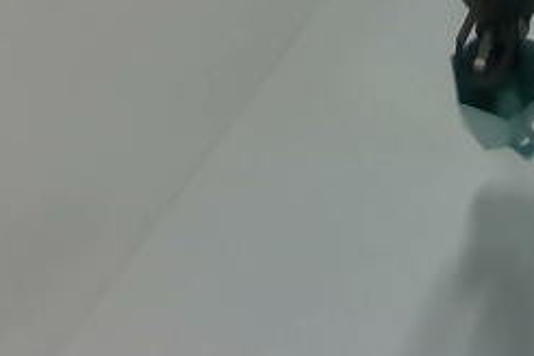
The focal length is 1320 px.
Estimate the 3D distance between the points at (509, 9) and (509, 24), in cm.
5.1
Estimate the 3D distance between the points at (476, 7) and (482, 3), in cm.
1.4
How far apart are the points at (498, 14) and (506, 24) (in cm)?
3.9
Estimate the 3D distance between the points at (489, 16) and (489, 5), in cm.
1.6
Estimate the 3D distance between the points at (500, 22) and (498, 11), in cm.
2.2
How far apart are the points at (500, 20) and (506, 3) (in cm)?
2.6
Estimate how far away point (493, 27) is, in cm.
101.3
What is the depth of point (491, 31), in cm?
101.5
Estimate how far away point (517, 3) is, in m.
0.982
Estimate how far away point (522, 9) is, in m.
0.992
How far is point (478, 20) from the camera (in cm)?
101.3
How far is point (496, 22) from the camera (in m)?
1.007
